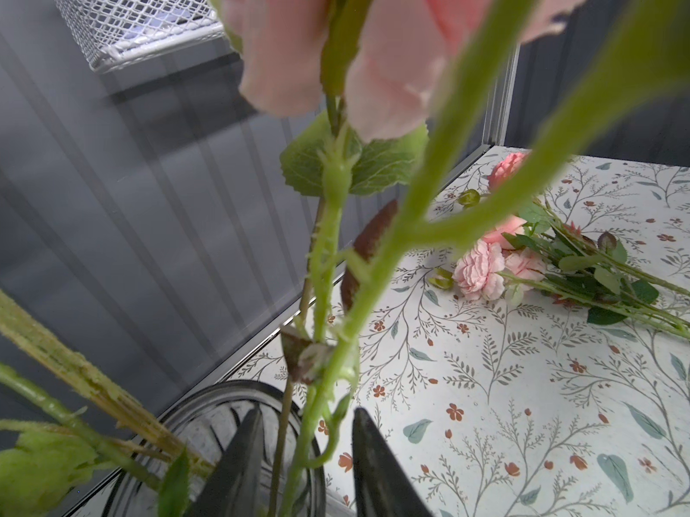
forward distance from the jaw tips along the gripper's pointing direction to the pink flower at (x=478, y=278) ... 25 centimetres
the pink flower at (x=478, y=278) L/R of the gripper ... right
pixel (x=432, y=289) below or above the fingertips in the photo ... above
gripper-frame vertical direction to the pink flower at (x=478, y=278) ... down
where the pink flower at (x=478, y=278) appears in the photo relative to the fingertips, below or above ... above
